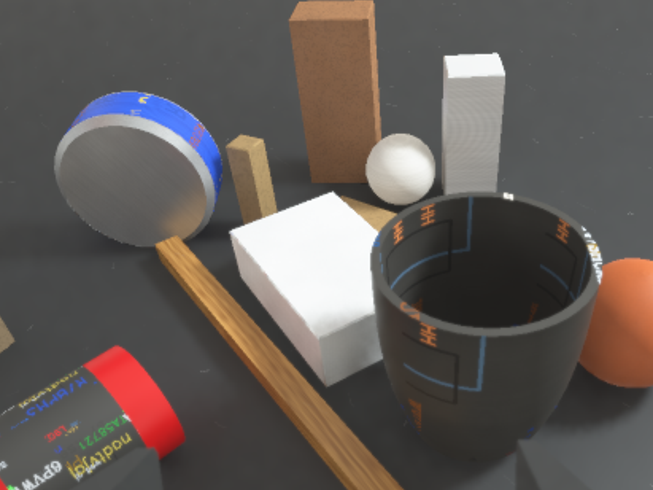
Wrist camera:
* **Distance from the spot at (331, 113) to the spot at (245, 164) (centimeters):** 7
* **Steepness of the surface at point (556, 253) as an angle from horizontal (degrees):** 89
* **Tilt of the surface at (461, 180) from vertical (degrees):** 0
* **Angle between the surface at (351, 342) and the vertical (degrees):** 0
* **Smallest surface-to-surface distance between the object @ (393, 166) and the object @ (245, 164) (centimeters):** 6
